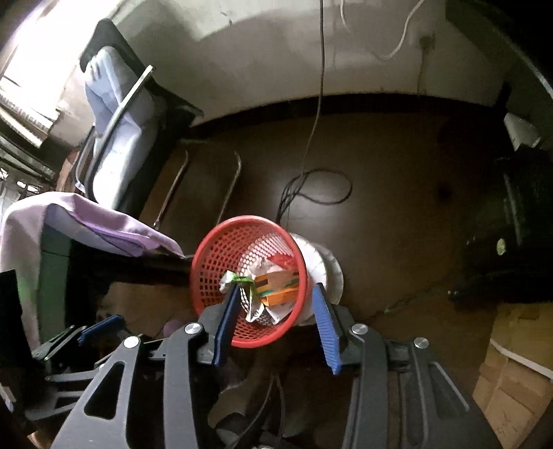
### Is the spot at pixel (303, 135) less than 200 cm away from where the picture was taken? Write 1 for yes and 0 for no.
1

### How big is the depth gap between the spot at pixel (304, 184) and the spot at pixel (212, 363)? Roughly is fine. Reply in plain English.
Approximately 72 cm.

### Estimate the extra distance from the camera to the spot at pixel (181, 201) compared with the spot at pixel (333, 274). Roughly is fine. Reply in plain English.
The spot at pixel (181, 201) is 43 cm farther back.

### Does the spot at pixel (170, 347) lie farther from the camera than the spot at pixel (452, 250)? Write 1 for yes and 0 for no.
0

### how far between the spot at pixel (304, 184) and the spot at pixel (170, 347)
Roughly is fine. Reply in plain English.
Best guess: 77 cm.

